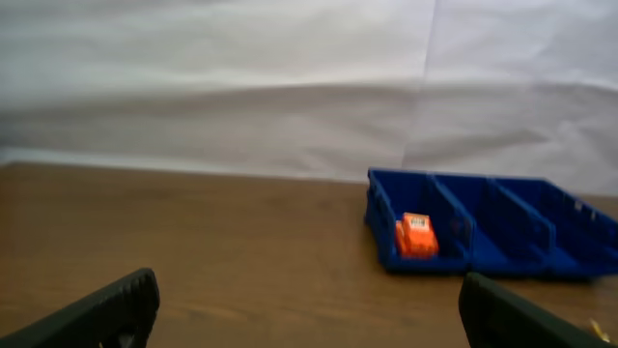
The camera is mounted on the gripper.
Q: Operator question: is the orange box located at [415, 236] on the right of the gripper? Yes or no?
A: Yes.
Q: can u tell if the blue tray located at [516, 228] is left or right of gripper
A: right
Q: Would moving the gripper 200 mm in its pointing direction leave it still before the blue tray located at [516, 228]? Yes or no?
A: Yes.
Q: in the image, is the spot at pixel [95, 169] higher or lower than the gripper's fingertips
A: Higher.
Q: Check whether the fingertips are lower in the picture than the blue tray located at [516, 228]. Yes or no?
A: Yes.
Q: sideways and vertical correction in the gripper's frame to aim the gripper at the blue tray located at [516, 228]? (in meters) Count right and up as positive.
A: 0.275, -0.182
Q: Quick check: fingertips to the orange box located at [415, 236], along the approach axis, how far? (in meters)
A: 0.260
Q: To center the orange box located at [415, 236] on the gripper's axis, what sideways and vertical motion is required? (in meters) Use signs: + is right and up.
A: 0.129, -0.175
